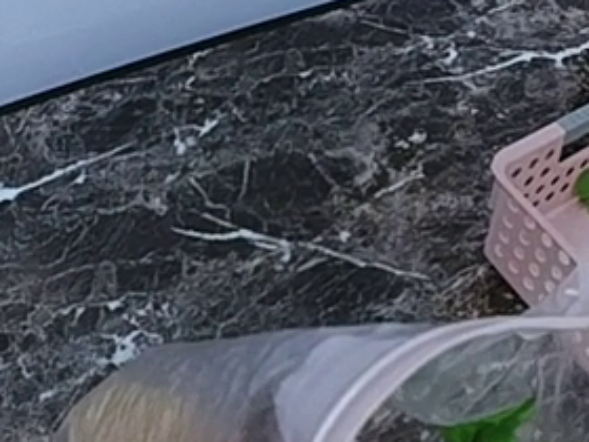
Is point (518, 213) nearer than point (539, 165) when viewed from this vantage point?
Yes

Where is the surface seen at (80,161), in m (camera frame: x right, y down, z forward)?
(-0.158, -0.042, 0.519)

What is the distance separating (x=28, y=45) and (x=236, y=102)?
18.0 centimetres

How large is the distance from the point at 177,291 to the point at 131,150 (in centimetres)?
13.0

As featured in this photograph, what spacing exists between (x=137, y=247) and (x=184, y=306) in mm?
57

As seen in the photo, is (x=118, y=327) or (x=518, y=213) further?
(x=118, y=327)

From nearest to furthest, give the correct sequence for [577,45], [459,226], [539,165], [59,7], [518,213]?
[518,213] → [539,165] → [459,226] → [59,7] → [577,45]

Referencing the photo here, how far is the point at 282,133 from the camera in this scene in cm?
53.9

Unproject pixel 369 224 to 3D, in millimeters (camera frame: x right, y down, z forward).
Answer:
(50, 2, 487)

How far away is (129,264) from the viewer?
465 mm

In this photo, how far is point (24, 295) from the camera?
0.447 metres

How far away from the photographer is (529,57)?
597mm

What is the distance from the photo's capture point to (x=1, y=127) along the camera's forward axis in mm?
542

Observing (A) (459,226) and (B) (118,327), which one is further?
(A) (459,226)

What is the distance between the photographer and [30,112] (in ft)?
1.812

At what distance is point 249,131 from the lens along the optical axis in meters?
0.539

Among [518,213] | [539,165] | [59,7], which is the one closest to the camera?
[518,213]

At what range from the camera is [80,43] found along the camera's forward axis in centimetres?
57.6

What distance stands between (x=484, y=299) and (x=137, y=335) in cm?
21.7

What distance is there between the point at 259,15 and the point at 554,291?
391 mm

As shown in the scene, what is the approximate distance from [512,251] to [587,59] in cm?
26.6

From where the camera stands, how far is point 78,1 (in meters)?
0.547

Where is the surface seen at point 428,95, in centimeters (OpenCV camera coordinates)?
(10.7, -9.9, 56.5)
